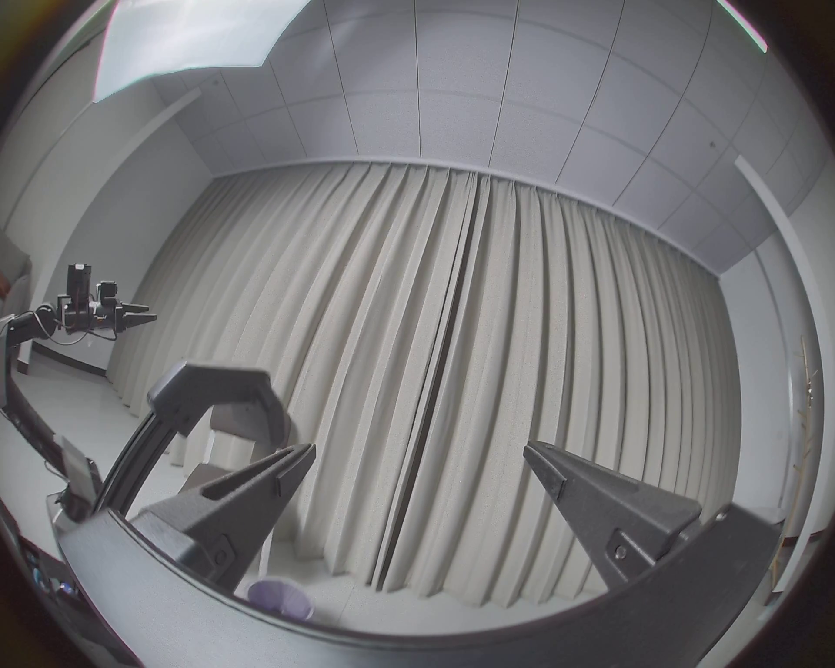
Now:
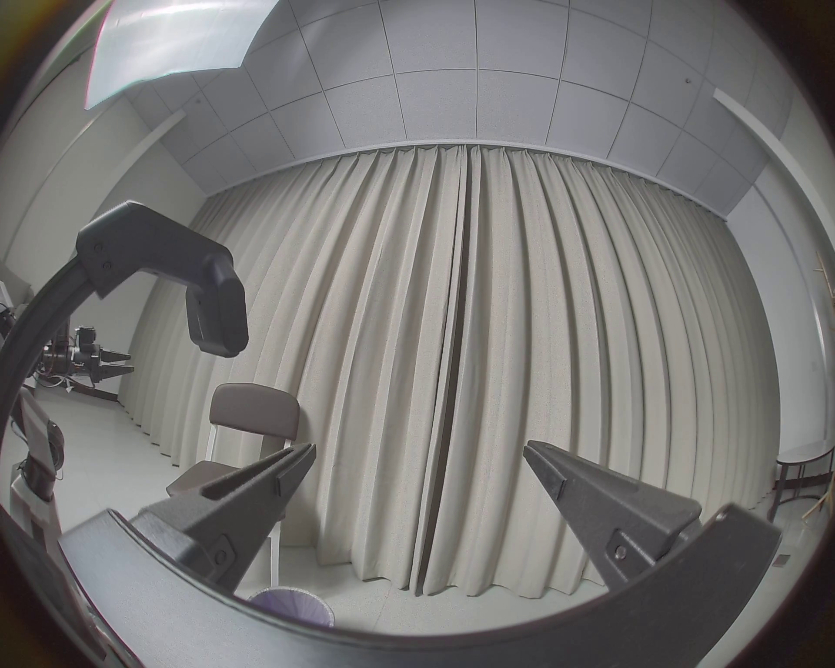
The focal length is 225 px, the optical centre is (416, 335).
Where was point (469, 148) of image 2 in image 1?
[479, 176]
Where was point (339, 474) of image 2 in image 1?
[322, 481]
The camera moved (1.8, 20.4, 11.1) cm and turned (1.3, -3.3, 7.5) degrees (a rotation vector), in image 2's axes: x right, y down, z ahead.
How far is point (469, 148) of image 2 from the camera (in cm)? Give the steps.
Same point in image 1: (479, 176)
Lens distortion: too large to triangulate
Depth ~ 150.4 cm
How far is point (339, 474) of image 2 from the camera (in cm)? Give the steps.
Same point in image 1: (322, 481)
Lens distortion: too large to triangulate
Depth ~ 84.7 cm
